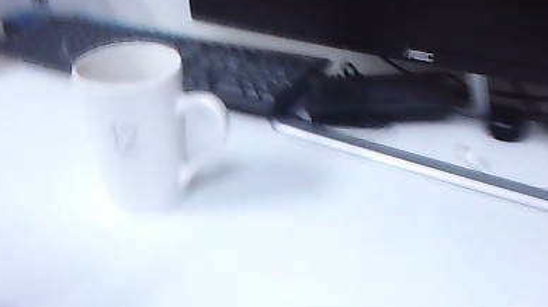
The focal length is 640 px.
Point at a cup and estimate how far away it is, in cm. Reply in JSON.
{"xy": [120, 96], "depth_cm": 47.5}
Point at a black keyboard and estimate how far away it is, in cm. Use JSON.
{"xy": [257, 82], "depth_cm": 71.0}
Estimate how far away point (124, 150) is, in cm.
50.4
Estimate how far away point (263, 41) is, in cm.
88.7
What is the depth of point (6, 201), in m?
0.568
